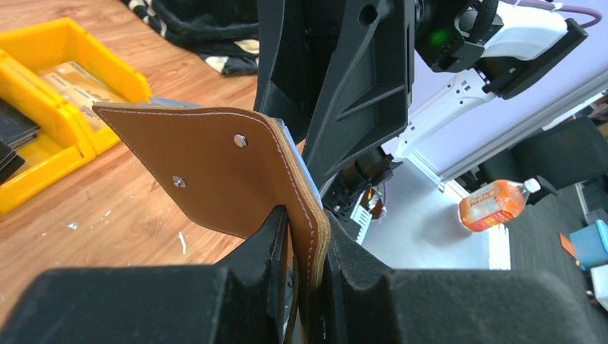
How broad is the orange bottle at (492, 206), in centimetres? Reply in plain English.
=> It's about 10.2 centimeters across.
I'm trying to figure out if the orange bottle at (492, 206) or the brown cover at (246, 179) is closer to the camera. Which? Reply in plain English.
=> Pretty sure it's the brown cover.
